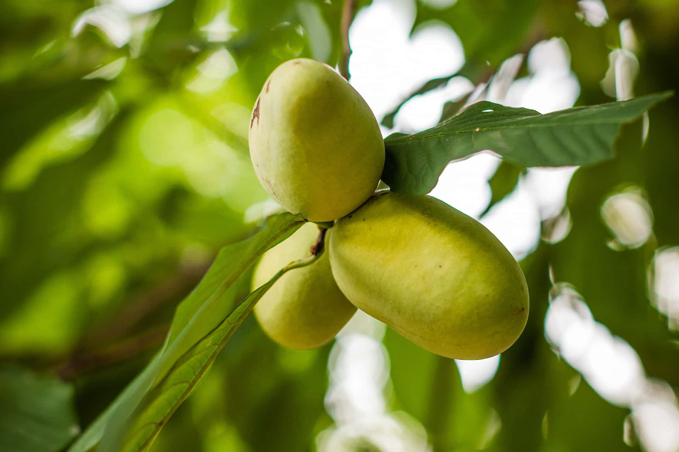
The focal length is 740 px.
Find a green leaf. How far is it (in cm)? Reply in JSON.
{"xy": [509, 138], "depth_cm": 30.1}
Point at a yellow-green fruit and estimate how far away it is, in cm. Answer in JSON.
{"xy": [430, 276], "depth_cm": 32.4}
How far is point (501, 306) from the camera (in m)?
0.32
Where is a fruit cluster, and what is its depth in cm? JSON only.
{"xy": [369, 233], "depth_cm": 35.1}
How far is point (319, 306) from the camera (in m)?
0.40
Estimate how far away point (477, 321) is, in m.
0.32
